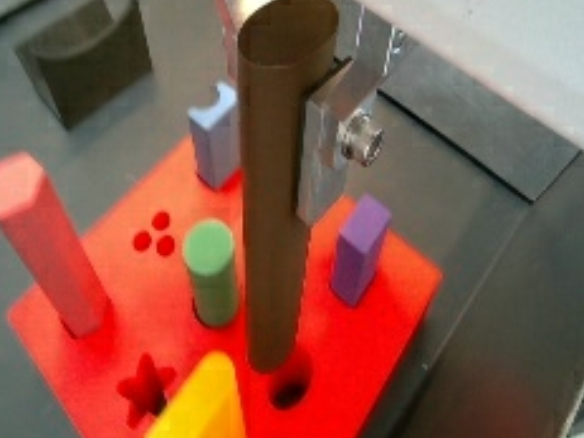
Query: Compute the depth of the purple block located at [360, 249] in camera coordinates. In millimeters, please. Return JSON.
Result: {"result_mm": 242}
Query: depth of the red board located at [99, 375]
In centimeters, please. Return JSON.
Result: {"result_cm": 26.4}
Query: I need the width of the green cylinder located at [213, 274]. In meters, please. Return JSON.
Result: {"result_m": 0.027}
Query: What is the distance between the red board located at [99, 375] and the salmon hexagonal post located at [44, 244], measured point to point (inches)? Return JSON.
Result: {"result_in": 3.2}
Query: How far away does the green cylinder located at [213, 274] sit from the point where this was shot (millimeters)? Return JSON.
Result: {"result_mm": 239}
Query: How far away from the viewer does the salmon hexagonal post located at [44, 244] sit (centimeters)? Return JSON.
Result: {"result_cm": 21.9}
